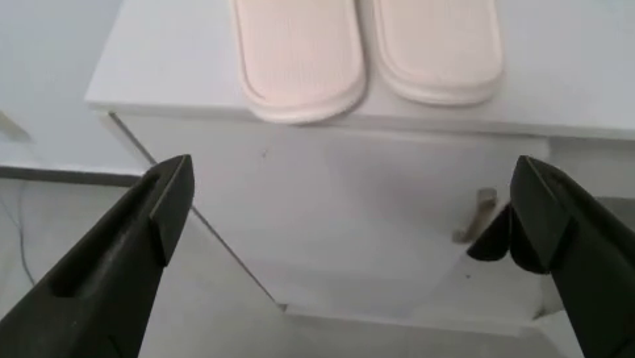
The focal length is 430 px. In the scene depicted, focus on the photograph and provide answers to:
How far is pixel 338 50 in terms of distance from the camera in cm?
28.7

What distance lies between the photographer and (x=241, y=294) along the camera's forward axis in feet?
3.146

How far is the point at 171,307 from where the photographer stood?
3.162 ft

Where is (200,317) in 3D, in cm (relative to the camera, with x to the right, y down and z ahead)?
(-25.8, 30.7, 94.7)

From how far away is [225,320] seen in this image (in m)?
0.940

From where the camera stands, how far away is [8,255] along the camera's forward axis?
1.058 m

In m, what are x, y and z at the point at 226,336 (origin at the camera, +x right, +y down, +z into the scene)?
(-0.196, 0.340, 0.926)

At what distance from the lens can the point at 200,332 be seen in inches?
36.82

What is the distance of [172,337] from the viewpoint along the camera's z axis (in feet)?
3.071

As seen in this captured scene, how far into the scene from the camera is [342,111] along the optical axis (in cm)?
27.9

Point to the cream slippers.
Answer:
[316,28]

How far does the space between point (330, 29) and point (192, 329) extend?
32.47 inches

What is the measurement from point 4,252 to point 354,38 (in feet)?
3.736
